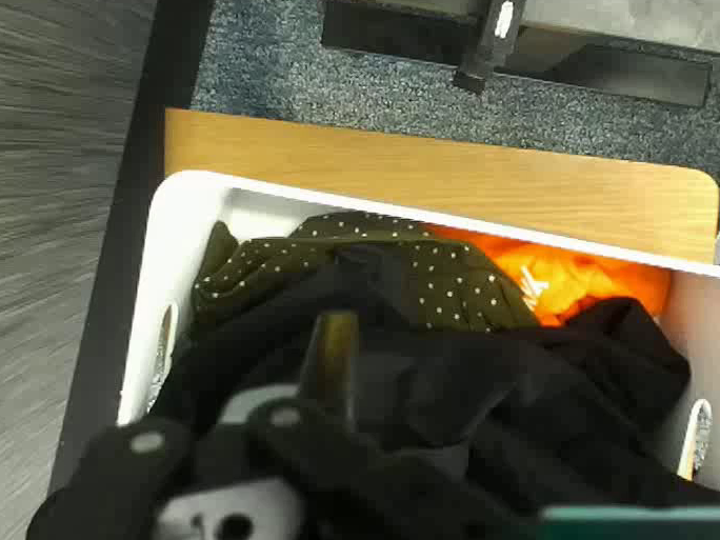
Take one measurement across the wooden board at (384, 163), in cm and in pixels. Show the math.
Actual size ≈ 45.0 cm
Edge pixels: (166, 127), (716, 218)
Size in pixels = √((716 − 166)² + (218 − 127)²) = 557 px
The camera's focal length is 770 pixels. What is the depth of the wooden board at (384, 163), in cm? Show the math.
Depth = focal length × actual size ÷ size in pixels = 770 × 45.0 ÷ 557 = 62.2 cm
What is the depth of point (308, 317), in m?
0.524
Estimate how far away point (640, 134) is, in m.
1.320
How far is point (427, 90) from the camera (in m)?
1.304
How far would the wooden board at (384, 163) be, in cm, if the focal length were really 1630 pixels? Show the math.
Depth = focal length × actual size ÷ size in pixels = 1630 × 45.0 ÷ 557 = 131.7 cm
